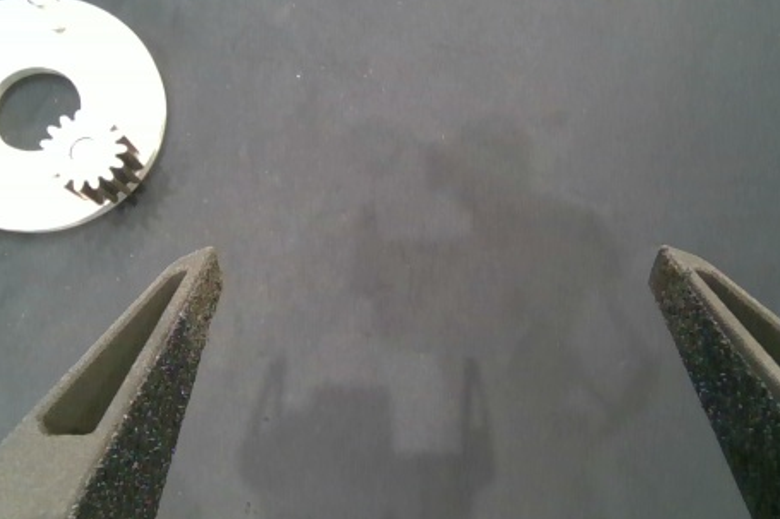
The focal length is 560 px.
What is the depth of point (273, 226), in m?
0.310
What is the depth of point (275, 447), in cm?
29.1
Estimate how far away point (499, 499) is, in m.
0.293
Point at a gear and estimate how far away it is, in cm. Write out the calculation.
Position in the image: (96, 161)
Edges: (60, 123), (124, 194)
Size in pixels = √((124 - 60)² + (194 - 123)²) = 96 px
Physical size ≈ 5.0 cm
Distance from the camera = focal length × physical size / size in pixels = 560 × 5.0 / 96 = 29.2 cm
